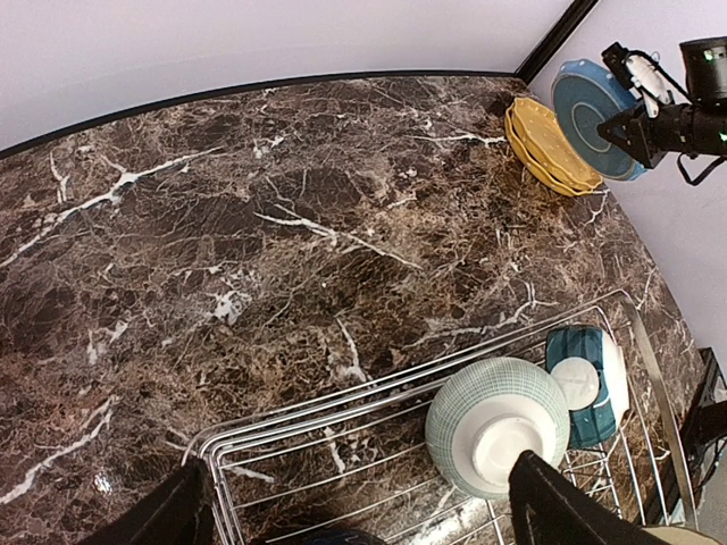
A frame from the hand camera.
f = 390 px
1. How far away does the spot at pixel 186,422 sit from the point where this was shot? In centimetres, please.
26
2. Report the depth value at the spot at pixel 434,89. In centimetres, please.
55
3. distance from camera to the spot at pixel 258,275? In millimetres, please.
326
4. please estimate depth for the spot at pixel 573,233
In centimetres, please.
51
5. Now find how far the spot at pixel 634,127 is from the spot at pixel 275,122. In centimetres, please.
41
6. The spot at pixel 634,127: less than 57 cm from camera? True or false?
true
